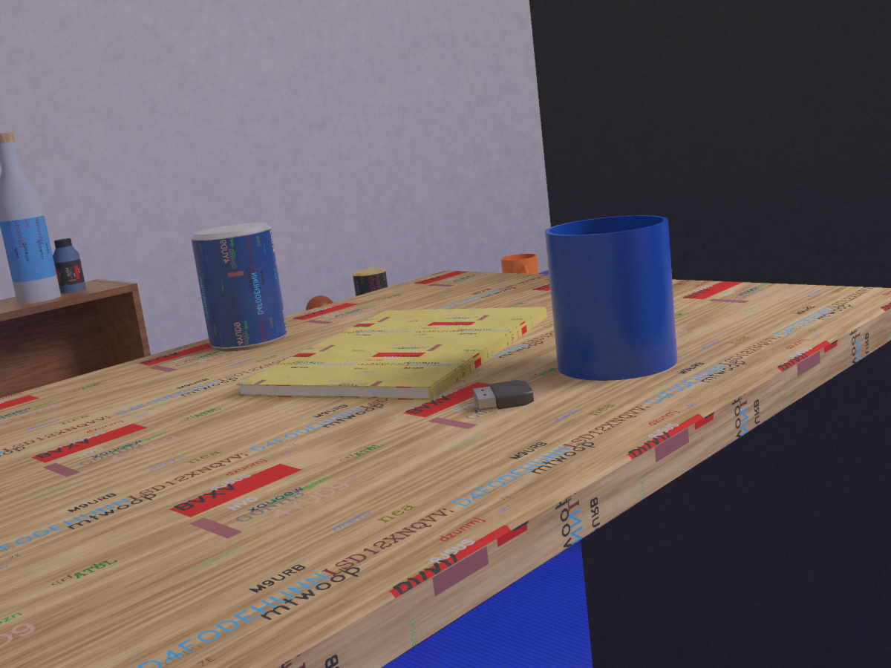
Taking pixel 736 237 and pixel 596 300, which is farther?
pixel 736 237

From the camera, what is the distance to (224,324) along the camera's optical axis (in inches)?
35.87

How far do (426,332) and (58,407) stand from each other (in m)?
0.31

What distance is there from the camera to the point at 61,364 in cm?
196.2

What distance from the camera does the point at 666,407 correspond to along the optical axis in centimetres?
61.4

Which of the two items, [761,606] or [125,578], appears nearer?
[125,578]

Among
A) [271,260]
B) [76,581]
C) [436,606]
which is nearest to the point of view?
[436,606]

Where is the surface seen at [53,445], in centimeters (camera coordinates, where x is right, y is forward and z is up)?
(-27.4, 69.2, -7.8)

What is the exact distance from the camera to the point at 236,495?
1.822 ft

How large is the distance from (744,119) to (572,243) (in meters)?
0.57

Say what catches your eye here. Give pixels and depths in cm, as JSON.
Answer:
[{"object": "can", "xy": [240, 286], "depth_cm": 90.2}, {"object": "plug", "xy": [504, 395], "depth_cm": 64.9}]

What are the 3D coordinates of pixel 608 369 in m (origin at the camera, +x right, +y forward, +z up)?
(0.112, 0.684, -0.025)

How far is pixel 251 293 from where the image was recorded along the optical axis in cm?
90.6

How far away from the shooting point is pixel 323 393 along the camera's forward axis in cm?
73.0

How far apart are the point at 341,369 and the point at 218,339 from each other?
0.669 feet

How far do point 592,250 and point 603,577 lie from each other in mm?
924

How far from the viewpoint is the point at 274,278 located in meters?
0.93

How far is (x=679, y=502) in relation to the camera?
1.35m
